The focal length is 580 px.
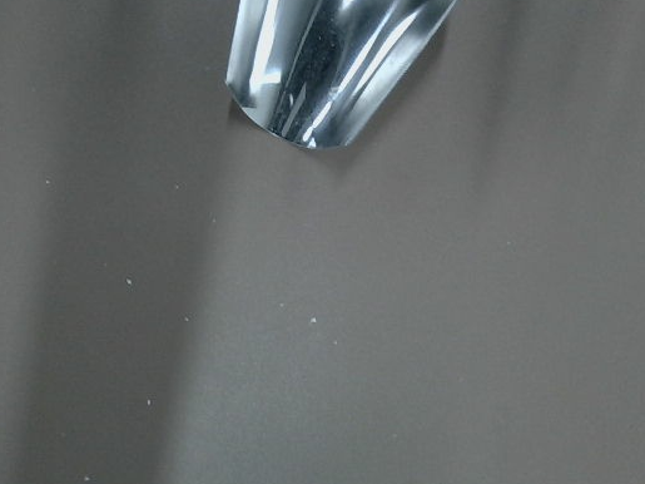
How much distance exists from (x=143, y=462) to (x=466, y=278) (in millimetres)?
209

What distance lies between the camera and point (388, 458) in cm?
33.0

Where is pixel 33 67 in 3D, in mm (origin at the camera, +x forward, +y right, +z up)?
(298, -152, 92)

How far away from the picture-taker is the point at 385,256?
0.313 meters

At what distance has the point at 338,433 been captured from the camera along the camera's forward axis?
327 mm

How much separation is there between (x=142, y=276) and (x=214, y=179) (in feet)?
0.218

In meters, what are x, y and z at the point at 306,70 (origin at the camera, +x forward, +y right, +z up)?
(0.281, -0.008, 0.083)

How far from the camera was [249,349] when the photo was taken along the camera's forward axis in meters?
0.320

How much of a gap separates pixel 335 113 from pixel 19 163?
0.561 feet

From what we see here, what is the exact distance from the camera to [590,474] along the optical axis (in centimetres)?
33.1

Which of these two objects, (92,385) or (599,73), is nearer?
(599,73)

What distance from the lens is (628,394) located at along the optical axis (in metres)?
0.324

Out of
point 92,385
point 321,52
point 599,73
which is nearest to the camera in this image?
point 321,52

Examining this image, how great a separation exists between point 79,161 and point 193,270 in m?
0.084

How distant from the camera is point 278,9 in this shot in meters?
0.269

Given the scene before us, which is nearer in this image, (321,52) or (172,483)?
(321,52)

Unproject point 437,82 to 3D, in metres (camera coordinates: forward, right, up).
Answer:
(0.299, 0.059, 0.083)

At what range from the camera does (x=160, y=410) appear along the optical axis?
0.326 meters

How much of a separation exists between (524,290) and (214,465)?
198mm

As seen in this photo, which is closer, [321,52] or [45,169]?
[321,52]

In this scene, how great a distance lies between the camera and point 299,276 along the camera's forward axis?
31.4 cm

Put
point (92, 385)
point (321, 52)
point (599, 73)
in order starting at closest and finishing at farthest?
point (321, 52), point (599, 73), point (92, 385)

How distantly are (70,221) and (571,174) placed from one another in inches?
10.54
